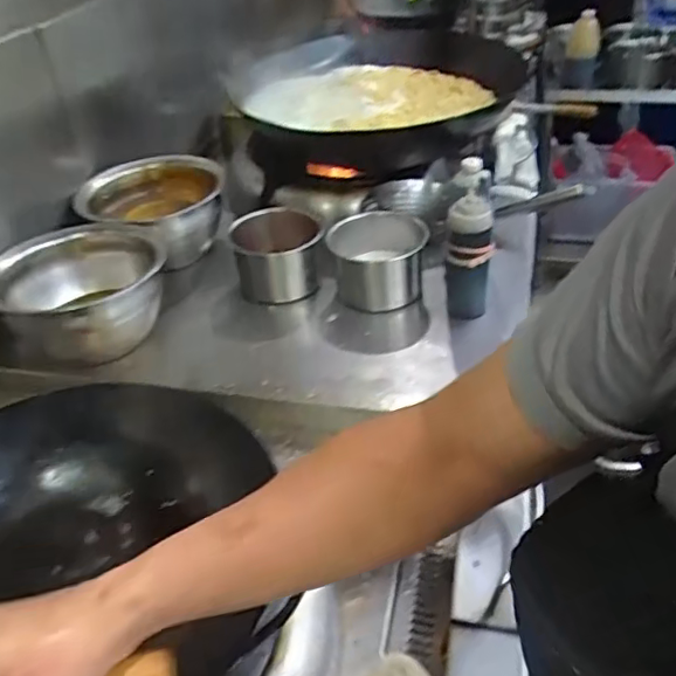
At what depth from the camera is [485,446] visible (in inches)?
15.22

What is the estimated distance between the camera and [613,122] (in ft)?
7.74

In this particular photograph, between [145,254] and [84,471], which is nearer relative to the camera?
[84,471]

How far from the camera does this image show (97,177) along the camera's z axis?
137.8cm

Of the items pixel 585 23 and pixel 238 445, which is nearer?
pixel 238 445

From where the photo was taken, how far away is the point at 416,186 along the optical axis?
145.7 cm

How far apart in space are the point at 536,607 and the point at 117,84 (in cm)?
174.3

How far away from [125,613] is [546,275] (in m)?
2.08

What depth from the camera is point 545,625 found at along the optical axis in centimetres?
31.6

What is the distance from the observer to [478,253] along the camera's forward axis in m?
1.06

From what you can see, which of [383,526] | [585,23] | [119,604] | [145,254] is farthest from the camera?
[585,23]

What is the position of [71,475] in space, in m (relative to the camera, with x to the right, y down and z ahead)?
(-0.310, 0.160, 0.772)

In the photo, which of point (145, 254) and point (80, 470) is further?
point (145, 254)

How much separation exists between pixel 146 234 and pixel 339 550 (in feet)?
3.06

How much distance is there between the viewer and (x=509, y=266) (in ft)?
3.94

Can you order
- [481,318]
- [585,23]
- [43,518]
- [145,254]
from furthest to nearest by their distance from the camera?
1. [585,23]
2. [145,254]
3. [481,318]
4. [43,518]

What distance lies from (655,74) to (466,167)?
1.22m

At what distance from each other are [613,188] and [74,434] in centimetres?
209.0

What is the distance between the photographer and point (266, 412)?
3.419 feet

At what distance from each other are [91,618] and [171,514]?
43.7 cm

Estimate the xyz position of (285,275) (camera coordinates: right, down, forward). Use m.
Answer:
(-0.096, -0.115, 1.218)

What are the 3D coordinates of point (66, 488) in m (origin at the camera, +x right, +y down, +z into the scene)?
(-0.315, 0.174, 0.768)

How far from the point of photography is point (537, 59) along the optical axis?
201.9 centimetres
